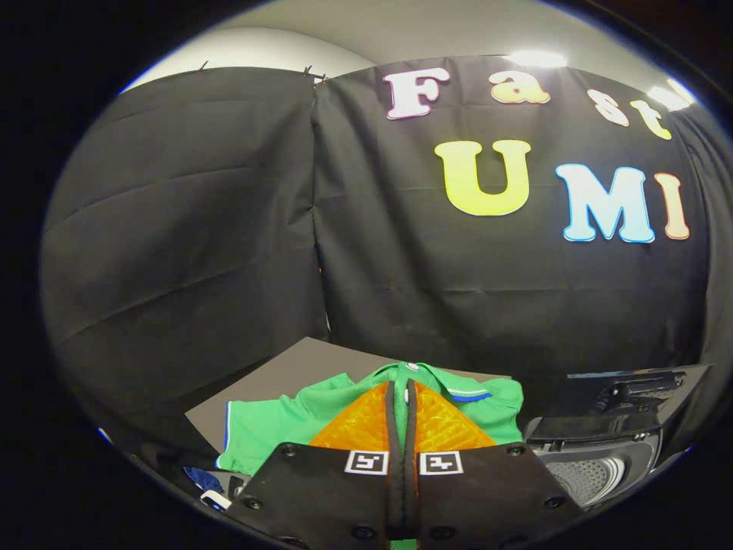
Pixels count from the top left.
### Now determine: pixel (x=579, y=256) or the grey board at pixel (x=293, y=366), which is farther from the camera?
Pixel (x=579, y=256)

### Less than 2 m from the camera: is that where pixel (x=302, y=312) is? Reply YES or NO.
YES

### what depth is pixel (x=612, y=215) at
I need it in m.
0.497 m

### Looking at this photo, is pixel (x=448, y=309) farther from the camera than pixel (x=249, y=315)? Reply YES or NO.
YES

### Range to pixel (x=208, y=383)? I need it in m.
0.630 m

